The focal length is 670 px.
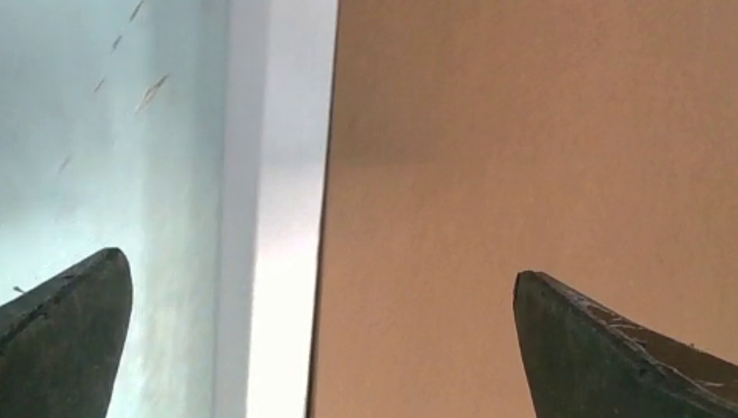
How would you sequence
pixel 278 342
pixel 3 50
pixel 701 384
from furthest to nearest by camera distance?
1. pixel 278 342
2. pixel 3 50
3. pixel 701 384

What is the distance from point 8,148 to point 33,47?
2.4cm

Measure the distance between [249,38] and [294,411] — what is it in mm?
111

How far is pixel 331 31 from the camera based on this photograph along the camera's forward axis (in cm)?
16.6

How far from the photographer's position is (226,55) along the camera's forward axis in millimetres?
170

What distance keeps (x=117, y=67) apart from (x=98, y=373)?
2.89 inches

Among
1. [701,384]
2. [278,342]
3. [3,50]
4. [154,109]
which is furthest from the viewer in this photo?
[278,342]

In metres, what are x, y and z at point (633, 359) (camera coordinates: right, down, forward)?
(0.037, 0.021, 0.096)

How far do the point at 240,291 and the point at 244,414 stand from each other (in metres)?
0.040

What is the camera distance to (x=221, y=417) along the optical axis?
0.198 metres

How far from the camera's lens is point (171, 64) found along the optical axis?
164mm

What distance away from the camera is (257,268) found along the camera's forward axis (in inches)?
7.24

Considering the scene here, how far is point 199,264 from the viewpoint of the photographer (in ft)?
0.596

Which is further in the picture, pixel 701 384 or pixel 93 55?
pixel 93 55

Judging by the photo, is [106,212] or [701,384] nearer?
[701,384]

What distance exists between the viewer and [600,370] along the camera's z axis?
10.6 centimetres

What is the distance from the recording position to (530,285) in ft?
0.467

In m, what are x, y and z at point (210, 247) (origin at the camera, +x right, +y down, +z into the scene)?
(-0.044, 0.011, 0.182)

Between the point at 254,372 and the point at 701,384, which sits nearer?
the point at 701,384

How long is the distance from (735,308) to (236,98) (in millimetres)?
228

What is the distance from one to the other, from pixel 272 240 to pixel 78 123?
0.191ft

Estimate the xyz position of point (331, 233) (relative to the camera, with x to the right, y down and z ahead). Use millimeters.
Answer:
(-10, 7, 182)

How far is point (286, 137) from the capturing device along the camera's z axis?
17.4 cm
